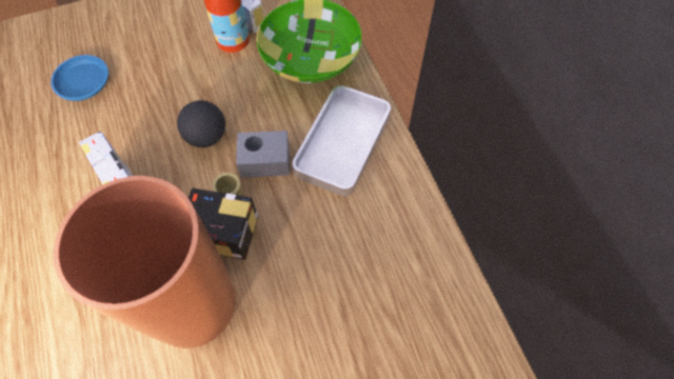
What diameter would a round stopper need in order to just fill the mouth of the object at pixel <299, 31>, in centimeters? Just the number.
16
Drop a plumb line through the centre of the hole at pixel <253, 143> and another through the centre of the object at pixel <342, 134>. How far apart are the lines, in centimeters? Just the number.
12
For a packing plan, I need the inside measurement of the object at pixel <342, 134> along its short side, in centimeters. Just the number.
8
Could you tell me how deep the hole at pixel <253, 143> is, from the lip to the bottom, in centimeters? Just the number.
3
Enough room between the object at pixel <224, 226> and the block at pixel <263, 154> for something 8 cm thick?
no
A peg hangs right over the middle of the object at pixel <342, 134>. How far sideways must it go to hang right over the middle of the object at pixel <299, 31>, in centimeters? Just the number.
17
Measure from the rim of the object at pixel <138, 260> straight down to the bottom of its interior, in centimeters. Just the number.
21
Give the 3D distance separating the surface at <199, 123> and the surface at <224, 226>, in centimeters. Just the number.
16
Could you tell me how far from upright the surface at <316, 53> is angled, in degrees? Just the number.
90
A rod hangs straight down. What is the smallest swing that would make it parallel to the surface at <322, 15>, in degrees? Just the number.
40
